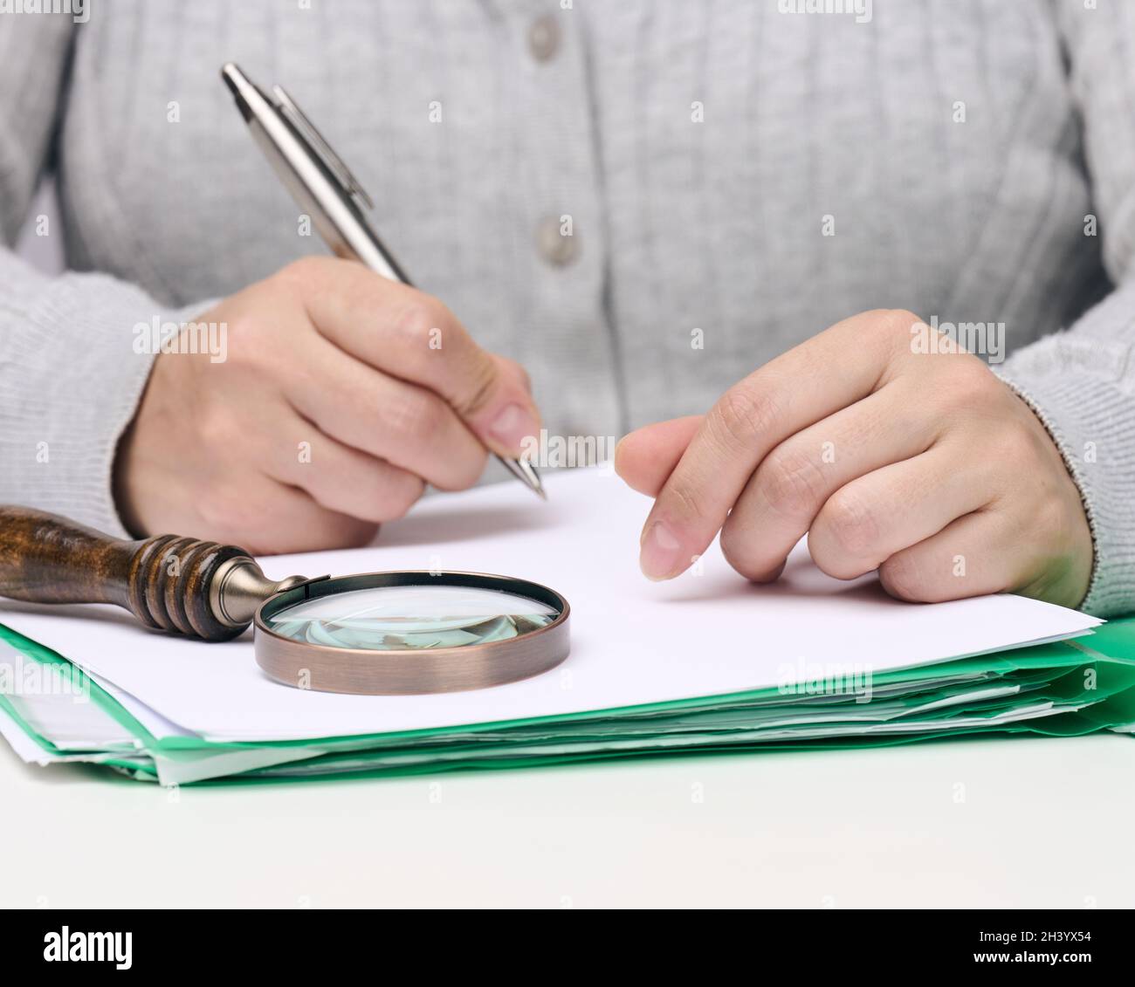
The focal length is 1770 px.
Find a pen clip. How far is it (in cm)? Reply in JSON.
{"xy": [320, 147], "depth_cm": 49.4}
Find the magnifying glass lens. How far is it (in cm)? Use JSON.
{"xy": [409, 619], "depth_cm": 36.1}
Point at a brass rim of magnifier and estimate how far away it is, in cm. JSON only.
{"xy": [411, 661], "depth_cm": 33.7}
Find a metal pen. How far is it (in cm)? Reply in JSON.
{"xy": [326, 192], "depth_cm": 48.2}
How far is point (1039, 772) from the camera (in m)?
0.332
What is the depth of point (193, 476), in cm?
45.8
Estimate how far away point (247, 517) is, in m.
0.451
